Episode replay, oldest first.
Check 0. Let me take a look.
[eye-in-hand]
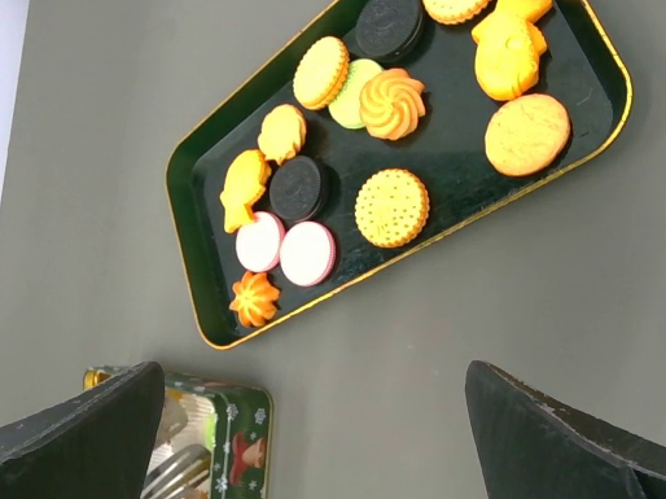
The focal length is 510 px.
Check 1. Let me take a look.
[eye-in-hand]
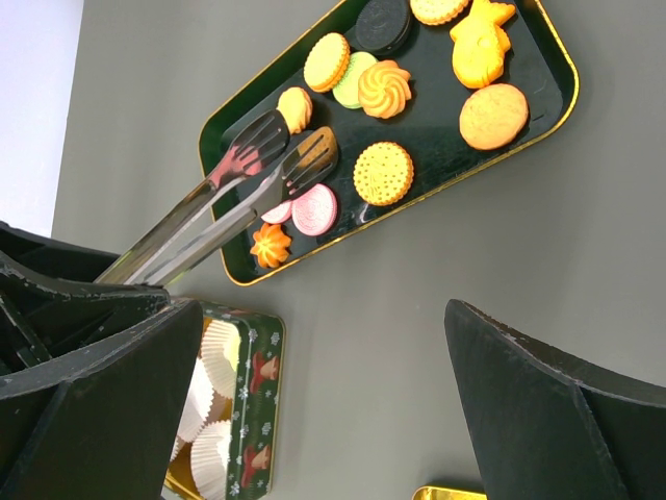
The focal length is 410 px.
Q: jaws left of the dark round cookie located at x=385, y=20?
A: yep
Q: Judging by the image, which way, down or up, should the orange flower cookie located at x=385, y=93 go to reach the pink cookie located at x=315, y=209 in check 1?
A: down
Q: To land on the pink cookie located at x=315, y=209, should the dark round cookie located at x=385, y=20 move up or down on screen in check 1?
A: down
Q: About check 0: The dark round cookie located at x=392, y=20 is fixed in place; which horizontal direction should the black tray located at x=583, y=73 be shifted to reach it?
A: left
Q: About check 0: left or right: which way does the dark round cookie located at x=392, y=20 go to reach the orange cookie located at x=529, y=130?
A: right
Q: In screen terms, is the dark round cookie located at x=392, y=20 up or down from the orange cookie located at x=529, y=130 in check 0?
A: up
